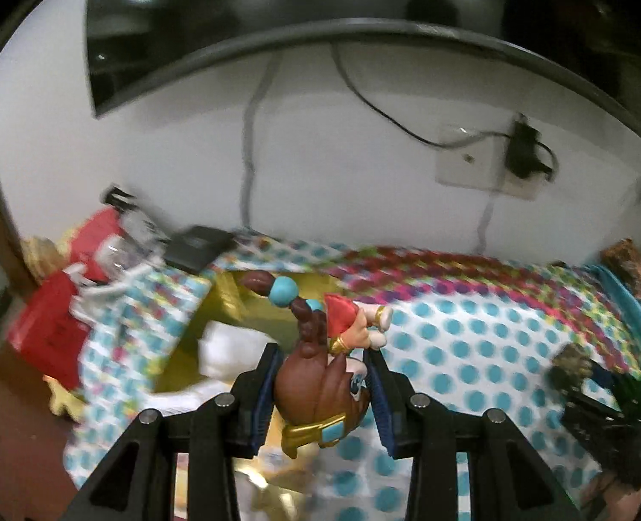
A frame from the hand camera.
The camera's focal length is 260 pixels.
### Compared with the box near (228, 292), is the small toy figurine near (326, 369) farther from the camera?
nope

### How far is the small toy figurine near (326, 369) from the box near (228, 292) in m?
0.234 m

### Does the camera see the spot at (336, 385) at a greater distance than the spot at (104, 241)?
nope

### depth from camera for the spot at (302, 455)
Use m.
0.180 m

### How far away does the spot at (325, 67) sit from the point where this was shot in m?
0.277 m

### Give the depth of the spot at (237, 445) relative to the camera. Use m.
0.059 m

